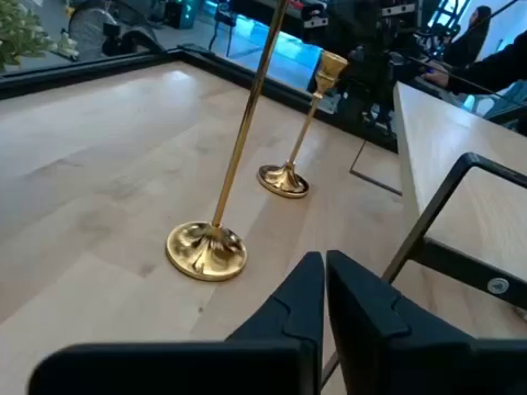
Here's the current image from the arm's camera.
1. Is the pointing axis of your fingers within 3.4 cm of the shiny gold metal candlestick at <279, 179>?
No.
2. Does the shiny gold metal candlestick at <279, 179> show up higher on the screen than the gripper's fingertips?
Yes.
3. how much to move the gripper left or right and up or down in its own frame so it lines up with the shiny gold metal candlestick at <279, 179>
0.9 in left, 2.6 in down.
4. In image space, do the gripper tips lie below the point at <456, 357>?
No.
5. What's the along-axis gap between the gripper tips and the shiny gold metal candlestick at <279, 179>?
About 12.2 in.
